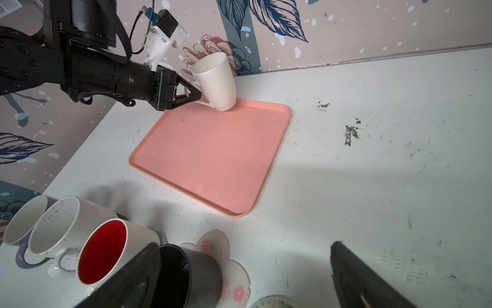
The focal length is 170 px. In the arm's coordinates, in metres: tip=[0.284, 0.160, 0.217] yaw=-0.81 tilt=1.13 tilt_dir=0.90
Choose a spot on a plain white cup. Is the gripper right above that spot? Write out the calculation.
Plain white cup: at (215, 79)
Going straight down, the gripper lands at: (284, 275)
Error right in the picture ≈ -0.082 m
Error up in the picture ≈ 0.310 m
Picture right, in the arm's axes = (cos(yaw), sin(yaw)) = (cos(-0.81), sin(-0.81)) = (0.689, -0.724)
Picture up, in the arm's axes = (-sin(yaw), cos(yaw)) = (0.724, 0.689)
Move = error right × picture right + error up × picture up = -0.082 × (0.689, -0.724) + 0.310 × (0.724, 0.689) = (0.168, 0.273) m
New position = tip + move = (0.284, 0.160) + (0.168, 0.273) = (0.452, 0.433) m
Distance to move = √(0.168² + 0.273²) = 0.321 m
Lined up (within 0.02 m)? 0.321 ≥ 0.02, so no
